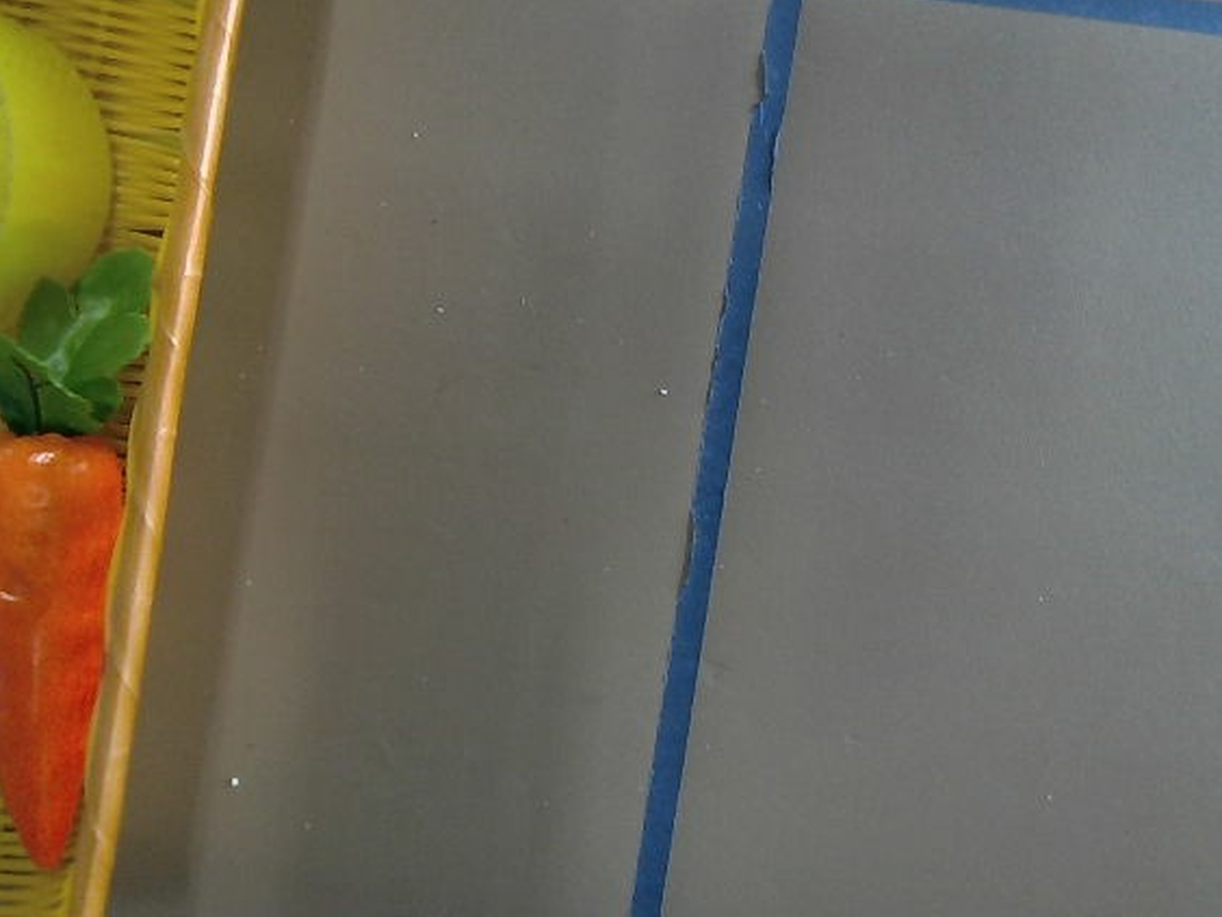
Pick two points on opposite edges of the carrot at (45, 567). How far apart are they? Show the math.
True size: about 18.3 cm
Edge pixels: (36, 861), (55, 283)
Size in the image = sqrt((55 - 36)^2 + (861 - 283)^2) = 578 px
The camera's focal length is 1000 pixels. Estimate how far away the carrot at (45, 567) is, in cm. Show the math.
Depth = focal length * true size / size in the image = 1000 * 18.3 / 578 = 31.7 cm
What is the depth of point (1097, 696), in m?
0.320
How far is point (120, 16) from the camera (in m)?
0.325
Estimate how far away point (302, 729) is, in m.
0.333
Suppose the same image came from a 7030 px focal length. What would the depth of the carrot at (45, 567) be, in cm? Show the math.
Depth = focal length * true size / size in the image = 7030 * 18.3 / 578 = 222.6 cm
